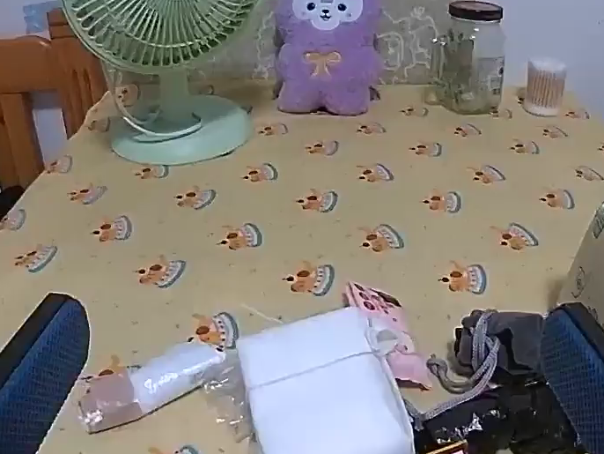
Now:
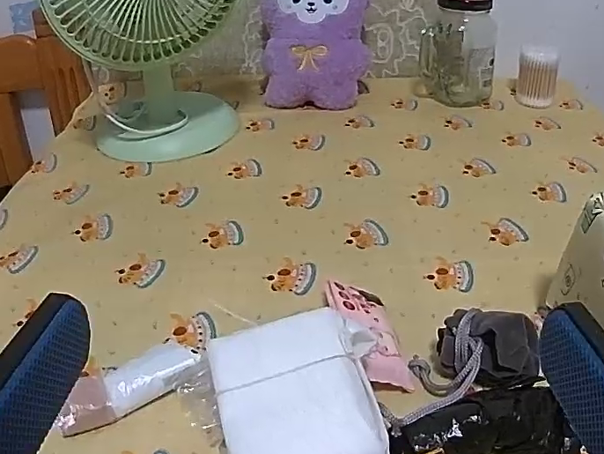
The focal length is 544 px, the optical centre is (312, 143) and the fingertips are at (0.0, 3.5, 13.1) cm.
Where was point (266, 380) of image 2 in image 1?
[294, 376]
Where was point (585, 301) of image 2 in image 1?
[591, 303]
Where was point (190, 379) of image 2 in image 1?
[216, 376]
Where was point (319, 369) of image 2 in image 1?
[346, 366]
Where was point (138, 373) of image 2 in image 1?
[164, 370]
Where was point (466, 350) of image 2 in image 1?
[483, 349]
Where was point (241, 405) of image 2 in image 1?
[270, 401]
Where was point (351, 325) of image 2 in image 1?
[376, 324]
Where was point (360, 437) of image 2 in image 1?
[387, 430]
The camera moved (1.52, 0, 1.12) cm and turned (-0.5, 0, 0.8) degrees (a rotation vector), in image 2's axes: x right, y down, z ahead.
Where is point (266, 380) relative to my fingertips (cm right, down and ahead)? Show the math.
In image 1: (294, 376)
Lens distortion: too large to triangulate
Depth by eye ≈ 23.5 cm
Right of the camera ≈ -2.2 cm
Down from the camera ≈ 11.0 cm
From the fingertips = (right, down, depth) - fingertips = (-2.2, 11.0, 23.5) - (0.0, 3.5, 13.1) = (-2.2, 7.5, 10.4) cm
Between the fingers? no
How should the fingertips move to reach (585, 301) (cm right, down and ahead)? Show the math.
In image 1: (591, 303)
Lens distortion: too large to triangulate
Depth by eye ≈ 27.8 cm
Right of the camera ≈ 15.9 cm
Down from the camera ≈ 9.1 cm
From the fingertips = (right, down, depth) - fingertips = (15.9, 9.1, 27.8) - (0.0, 3.5, 13.1) = (15.9, 5.6, 14.7) cm
Between the fingers? no
